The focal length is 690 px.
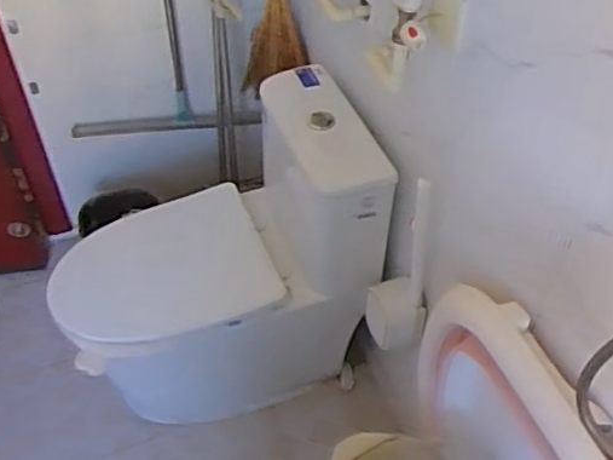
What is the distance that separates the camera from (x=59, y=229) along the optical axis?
2061 mm

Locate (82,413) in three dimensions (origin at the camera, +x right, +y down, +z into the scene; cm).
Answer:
(-53.3, 43.8, 167.4)

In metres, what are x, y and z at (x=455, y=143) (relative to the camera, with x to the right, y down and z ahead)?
(0.262, -0.152, 1.197)

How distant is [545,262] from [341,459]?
499 mm

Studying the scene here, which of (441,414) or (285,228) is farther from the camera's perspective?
(285,228)

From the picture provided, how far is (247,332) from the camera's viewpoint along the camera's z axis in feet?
4.868

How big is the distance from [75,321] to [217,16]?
2.404ft

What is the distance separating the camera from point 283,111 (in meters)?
1.482

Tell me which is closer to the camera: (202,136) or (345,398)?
(345,398)

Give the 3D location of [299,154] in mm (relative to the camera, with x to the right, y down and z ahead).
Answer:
(-14, -154, 1406)

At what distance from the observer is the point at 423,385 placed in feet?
4.329

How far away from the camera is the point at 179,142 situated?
2.045 metres

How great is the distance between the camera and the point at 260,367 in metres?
1.604

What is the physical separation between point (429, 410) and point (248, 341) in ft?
1.391

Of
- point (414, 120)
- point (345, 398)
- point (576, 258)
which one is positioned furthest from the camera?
point (345, 398)

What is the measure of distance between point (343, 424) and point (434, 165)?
0.808 m

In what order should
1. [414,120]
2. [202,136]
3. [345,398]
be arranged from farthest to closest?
[202,136], [345,398], [414,120]

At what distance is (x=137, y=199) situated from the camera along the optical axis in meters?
1.924

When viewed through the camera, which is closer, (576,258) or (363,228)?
(576,258)

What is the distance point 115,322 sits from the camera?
158.1cm

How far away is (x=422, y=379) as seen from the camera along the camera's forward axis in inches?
51.95

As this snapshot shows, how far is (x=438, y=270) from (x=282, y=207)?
18.32 inches

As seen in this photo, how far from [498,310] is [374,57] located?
48.9cm
